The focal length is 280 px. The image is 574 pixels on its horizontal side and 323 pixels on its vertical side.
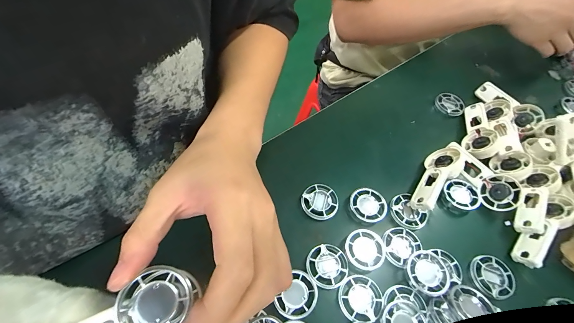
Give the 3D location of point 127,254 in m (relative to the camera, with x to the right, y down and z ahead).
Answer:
(-0.089, 0.052, 0.156)

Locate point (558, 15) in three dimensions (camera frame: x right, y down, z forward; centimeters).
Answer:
(36.9, -19.9, 38.3)

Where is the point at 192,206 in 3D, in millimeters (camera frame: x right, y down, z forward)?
(-58, 28, 172)

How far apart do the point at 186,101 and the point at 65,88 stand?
7.8 cm

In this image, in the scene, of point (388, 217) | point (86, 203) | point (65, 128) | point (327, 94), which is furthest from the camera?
point (327, 94)

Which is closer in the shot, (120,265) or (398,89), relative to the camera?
(120,265)

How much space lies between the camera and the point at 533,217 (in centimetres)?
29.5

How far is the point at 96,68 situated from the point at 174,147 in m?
0.115

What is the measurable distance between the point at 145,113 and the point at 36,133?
0.209 feet

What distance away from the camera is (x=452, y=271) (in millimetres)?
271

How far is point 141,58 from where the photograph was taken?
0.176m

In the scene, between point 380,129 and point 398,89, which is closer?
point 380,129

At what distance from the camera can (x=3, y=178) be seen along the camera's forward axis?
0.531 feet

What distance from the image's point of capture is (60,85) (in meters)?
0.154

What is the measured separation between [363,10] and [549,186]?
33.9 cm

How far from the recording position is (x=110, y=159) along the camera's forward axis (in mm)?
219

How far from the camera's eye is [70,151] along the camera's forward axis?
0.193 metres

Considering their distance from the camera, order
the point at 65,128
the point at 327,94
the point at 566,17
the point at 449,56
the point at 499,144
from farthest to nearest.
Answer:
the point at 327,94
the point at 449,56
the point at 566,17
the point at 499,144
the point at 65,128

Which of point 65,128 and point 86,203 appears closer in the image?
point 65,128

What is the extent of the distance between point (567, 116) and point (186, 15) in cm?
40.1

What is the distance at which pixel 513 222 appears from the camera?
306 millimetres

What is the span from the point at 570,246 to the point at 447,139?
166 millimetres

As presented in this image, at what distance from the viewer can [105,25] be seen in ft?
0.493
